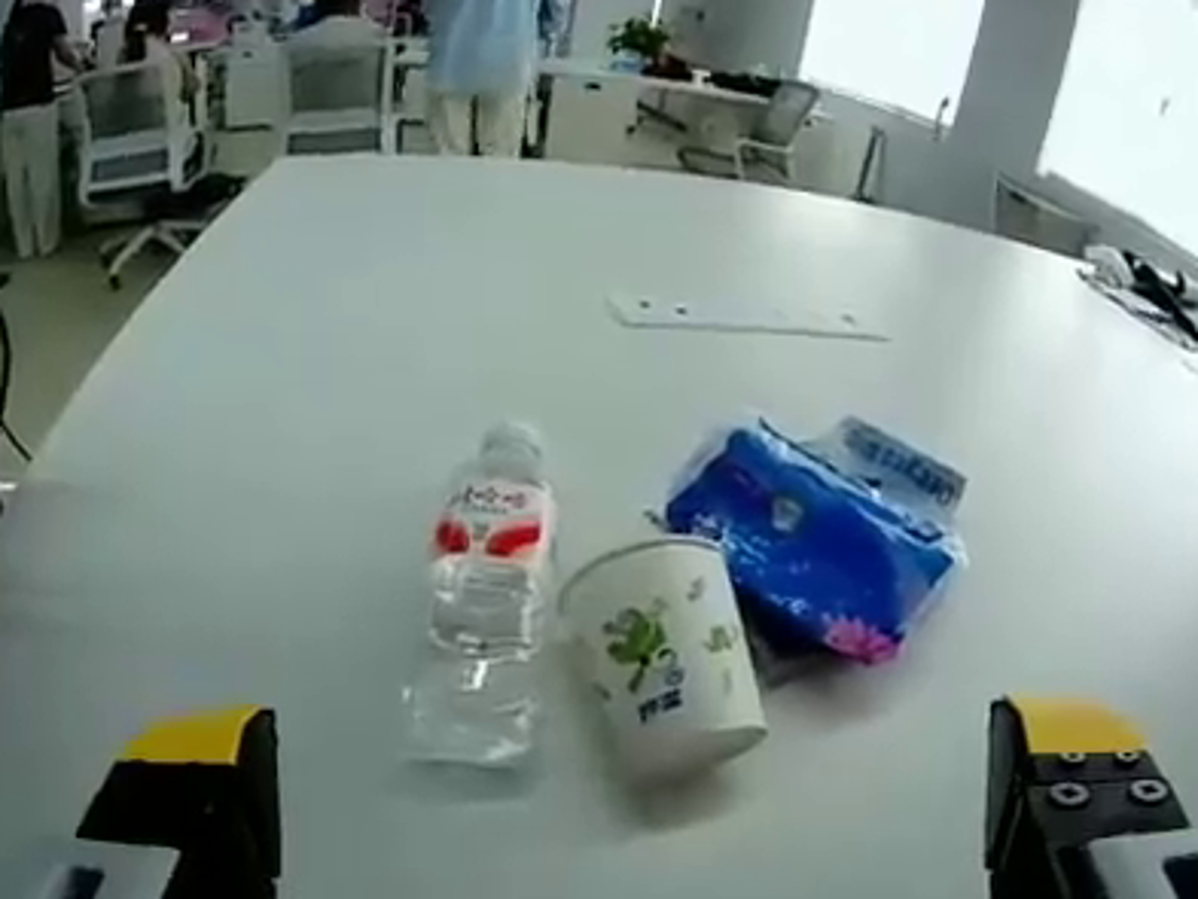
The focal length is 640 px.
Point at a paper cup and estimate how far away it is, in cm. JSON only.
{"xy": [650, 611], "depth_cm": 23.2}
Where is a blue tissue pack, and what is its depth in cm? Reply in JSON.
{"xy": [833, 525], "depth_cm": 30.1}
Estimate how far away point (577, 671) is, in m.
0.271
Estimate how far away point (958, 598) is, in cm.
34.1
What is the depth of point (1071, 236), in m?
2.069
